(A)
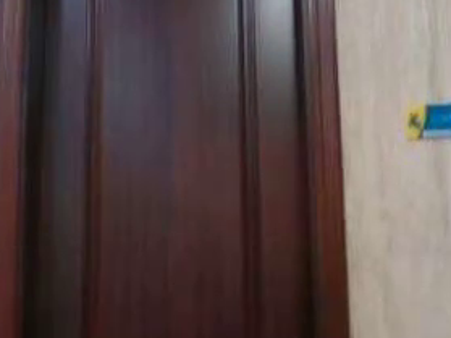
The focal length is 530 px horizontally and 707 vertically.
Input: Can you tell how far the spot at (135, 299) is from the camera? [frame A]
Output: 1.26 m
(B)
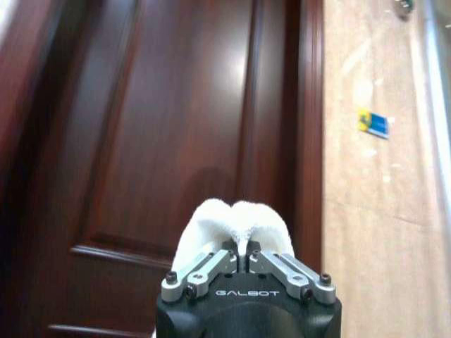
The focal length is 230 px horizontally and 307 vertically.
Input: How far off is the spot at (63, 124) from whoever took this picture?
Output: 0.62 m
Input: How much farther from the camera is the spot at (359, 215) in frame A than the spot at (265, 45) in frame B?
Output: 0.38 m
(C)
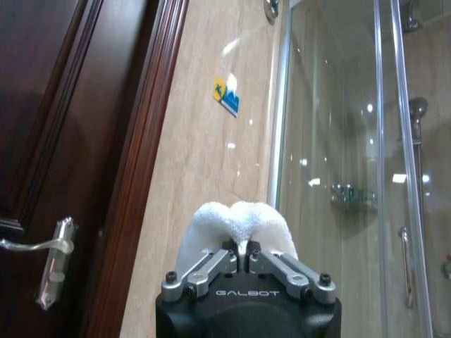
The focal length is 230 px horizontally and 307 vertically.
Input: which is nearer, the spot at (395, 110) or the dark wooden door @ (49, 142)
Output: the dark wooden door @ (49, 142)
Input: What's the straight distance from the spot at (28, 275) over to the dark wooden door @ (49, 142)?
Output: 0.22 m
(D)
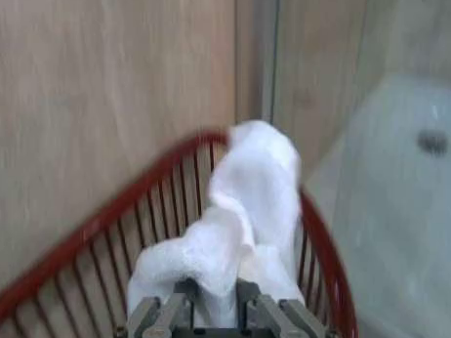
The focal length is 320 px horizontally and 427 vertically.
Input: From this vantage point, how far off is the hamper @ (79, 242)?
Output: 0.25 m
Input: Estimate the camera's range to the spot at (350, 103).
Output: 0.37 m
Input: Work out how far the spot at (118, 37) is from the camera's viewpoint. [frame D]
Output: 0.26 m
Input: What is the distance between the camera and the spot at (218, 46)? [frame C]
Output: 0.81 m
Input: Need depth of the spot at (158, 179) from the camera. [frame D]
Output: 0.32 m
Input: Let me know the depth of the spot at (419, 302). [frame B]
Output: 0.70 m
